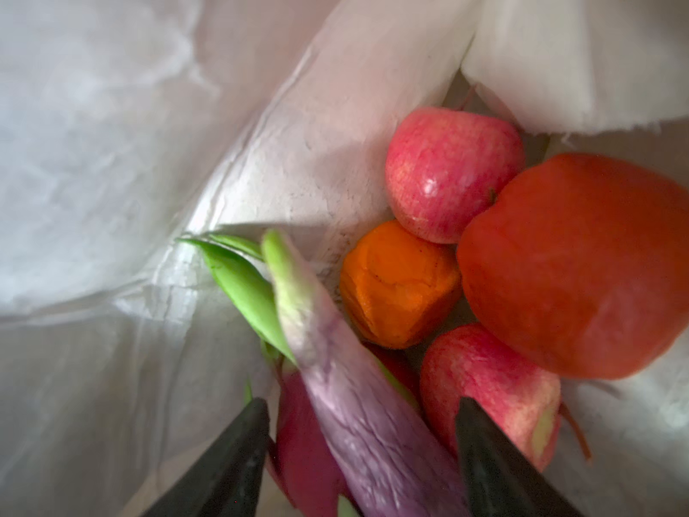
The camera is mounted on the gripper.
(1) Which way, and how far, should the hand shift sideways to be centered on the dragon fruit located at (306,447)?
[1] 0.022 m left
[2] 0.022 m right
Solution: 1
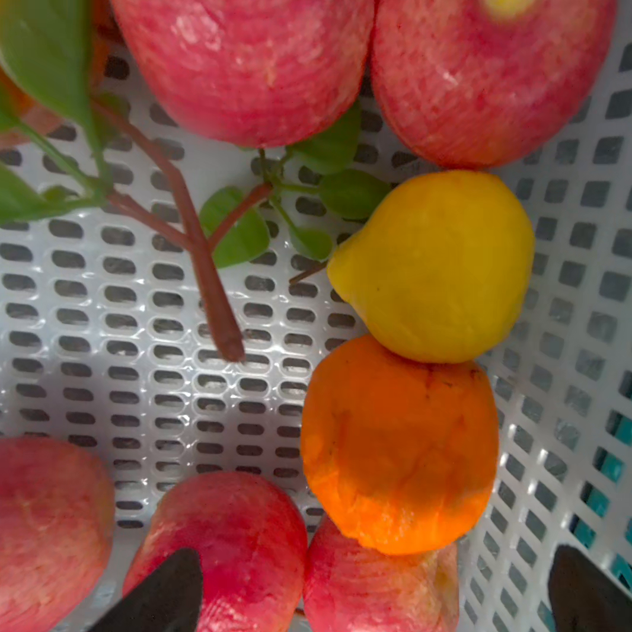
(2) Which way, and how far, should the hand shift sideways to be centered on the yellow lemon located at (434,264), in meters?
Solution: 0.017 m right.
